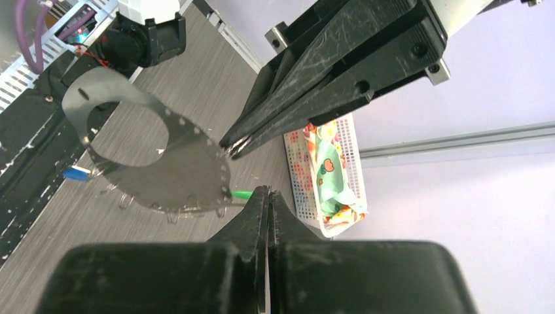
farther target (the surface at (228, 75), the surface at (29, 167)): The surface at (228, 75).
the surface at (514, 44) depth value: 22.3 inches.
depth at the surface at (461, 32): 22.7 inches.
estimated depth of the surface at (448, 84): 27.0 inches.
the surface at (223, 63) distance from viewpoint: 25.5 inches.
